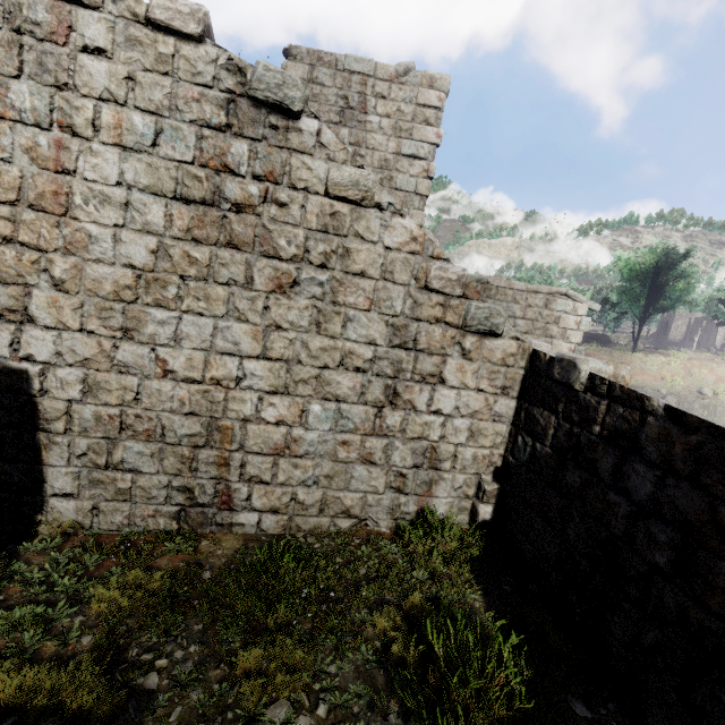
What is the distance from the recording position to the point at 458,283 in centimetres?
552

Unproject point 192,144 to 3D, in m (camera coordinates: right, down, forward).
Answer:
(-2.18, -2.78, 4.62)

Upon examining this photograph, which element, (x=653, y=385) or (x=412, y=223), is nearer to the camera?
(x=412, y=223)

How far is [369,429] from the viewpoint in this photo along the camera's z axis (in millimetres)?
5695

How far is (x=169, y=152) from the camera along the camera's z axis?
4594mm

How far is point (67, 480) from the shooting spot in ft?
16.6

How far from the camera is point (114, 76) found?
4.38m

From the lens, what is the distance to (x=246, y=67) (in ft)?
15.1

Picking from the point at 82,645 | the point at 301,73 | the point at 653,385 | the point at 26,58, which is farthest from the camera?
the point at 653,385

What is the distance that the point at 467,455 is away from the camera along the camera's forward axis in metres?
6.12

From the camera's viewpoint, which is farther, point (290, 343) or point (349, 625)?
point (290, 343)

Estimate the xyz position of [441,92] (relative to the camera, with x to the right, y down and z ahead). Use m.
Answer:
(2.01, -6.89, 9.24)

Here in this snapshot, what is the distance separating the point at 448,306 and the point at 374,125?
656cm

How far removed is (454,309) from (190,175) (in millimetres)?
4100

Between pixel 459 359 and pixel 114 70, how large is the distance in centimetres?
588

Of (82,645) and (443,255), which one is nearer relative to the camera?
(82,645)

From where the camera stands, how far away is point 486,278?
1110 centimetres

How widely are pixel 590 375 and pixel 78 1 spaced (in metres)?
7.63

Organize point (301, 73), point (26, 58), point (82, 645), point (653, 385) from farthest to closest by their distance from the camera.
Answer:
point (653, 385) > point (301, 73) > point (26, 58) > point (82, 645)

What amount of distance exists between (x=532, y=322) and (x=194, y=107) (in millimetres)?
10294

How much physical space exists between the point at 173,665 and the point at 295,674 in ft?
3.93

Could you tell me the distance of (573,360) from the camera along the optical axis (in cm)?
493

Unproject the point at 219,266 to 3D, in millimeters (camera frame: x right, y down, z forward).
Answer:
(-1938, -1295, 4902)
